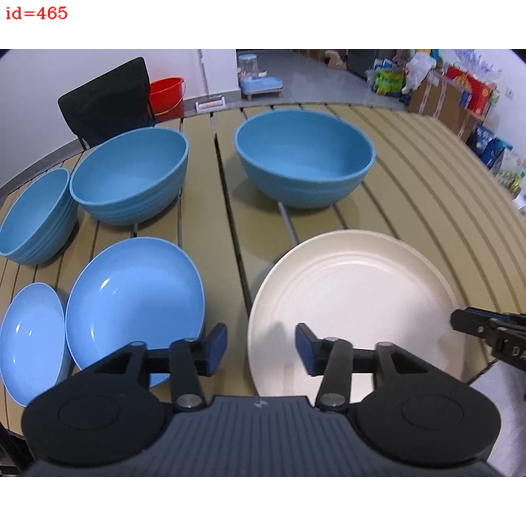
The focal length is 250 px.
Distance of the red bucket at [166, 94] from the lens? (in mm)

1045

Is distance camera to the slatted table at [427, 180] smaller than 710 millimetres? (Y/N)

Y

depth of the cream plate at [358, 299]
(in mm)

203

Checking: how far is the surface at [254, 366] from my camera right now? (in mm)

160

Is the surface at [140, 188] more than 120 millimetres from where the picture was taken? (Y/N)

Y

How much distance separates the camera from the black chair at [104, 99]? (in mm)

591

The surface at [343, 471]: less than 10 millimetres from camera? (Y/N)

N

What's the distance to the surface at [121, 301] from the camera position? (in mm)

205

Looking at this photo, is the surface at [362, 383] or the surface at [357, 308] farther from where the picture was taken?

surface at [357, 308]

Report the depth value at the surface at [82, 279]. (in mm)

192

